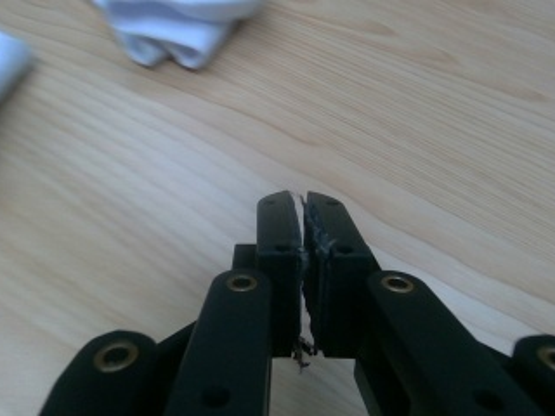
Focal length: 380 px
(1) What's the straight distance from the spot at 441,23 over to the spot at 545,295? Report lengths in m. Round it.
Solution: 0.16 metres.
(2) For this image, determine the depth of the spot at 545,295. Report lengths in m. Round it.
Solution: 0.15 metres.
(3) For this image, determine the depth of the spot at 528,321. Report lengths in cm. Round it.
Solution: 14 centimetres.
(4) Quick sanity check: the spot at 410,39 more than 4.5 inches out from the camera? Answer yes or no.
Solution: Yes.
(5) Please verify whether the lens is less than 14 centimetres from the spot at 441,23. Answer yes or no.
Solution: No.
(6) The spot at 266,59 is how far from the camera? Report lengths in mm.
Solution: 191 millimetres.
